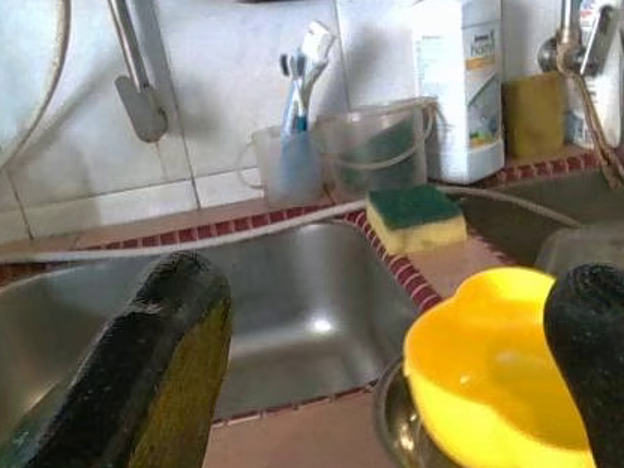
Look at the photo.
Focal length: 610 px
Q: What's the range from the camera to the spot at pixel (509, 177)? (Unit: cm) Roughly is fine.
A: I'd estimate 66 centimeters.
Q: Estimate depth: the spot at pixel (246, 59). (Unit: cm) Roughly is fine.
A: Roughly 66 centimeters.
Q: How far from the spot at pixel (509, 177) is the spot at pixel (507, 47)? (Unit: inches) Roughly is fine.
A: Roughly 6 inches in a straight line.
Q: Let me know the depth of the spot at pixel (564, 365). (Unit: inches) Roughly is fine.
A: The spot at pixel (564, 365) sits about 4 inches away.
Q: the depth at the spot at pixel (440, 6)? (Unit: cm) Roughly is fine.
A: 59 centimeters.
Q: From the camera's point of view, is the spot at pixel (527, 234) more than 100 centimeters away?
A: No
